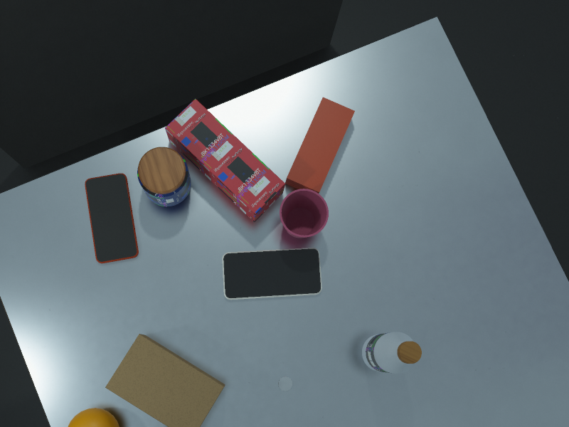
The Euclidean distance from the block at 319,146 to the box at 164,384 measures 0.45 metres.
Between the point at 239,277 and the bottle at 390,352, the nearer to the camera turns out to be the bottle at 390,352.
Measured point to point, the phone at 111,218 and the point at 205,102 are 0.91 metres apart.
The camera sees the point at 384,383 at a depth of 1.27 metres.
